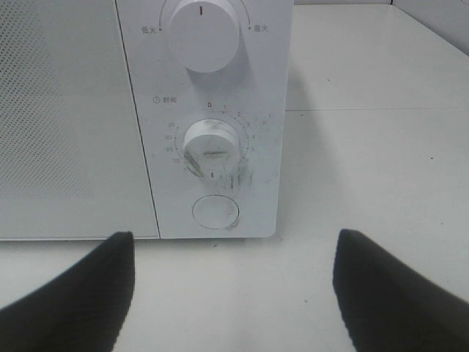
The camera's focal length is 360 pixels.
The button: how wide?
(A) 2 cm
(B) 3 cm
(C) 1 cm
Answer:
B
Does the button or the timer knob sit farther from the camera?
(A) the timer knob
(B) the button
Answer:
B
